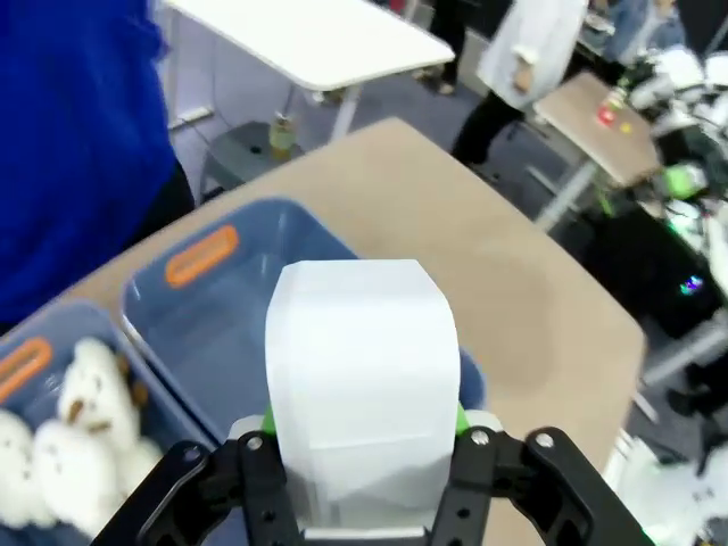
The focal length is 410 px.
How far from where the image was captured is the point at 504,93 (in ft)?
5.315

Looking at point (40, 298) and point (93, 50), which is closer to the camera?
point (93, 50)

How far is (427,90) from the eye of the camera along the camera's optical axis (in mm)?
2630

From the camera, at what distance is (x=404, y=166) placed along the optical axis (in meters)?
0.635

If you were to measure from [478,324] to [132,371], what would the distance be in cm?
39.4

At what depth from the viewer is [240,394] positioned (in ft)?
1.181

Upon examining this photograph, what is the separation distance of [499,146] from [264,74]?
1563mm

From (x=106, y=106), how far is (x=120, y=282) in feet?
0.597

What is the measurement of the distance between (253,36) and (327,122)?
126.2 cm

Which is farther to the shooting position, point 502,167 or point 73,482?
point 502,167

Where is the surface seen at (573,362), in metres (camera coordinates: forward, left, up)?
(0.522, -0.296, -0.117)

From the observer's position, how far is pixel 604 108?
57.40 inches

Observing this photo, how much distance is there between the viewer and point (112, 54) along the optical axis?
0.961ft

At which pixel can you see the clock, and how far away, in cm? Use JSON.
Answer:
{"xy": [362, 364], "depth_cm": 9.7}

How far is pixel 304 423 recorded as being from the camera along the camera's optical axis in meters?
0.099

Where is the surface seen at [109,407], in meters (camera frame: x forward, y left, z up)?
(0.263, 0.193, -0.098)

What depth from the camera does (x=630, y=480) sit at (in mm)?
582

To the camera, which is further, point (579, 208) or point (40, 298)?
point (579, 208)

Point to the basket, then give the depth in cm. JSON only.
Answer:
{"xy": [216, 298], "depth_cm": 40.4}
